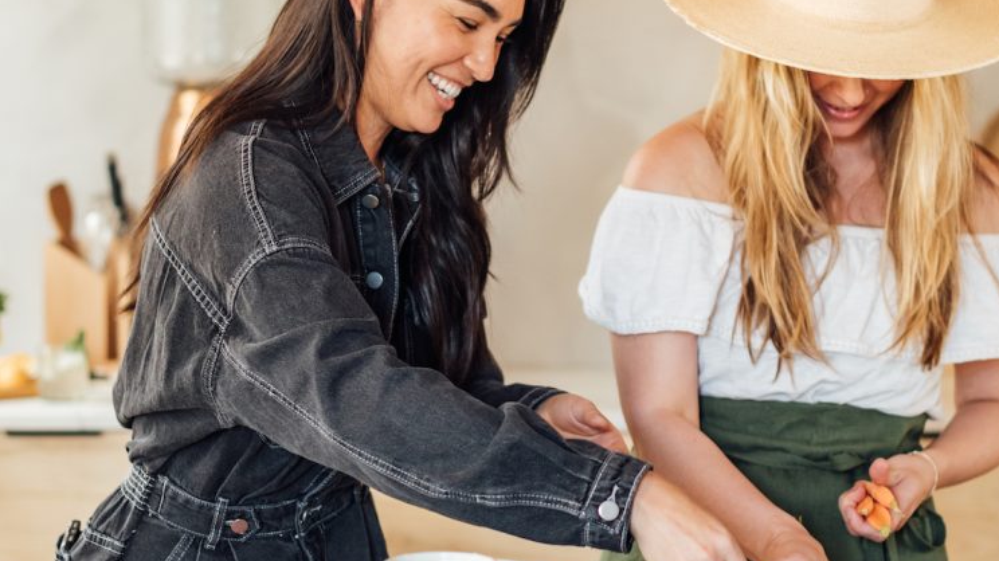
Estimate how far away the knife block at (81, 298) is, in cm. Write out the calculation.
Edges: (113, 248), (112, 366)
True span: about 23.7 cm
Span in the image = sqrt((113 - 112)^2 + (366 - 248)^2) = 118 px
Focal length: about 1820 px
Depth = focal length * true span / span in the image = 1820 * 23.7 / 118 = 365.5 cm
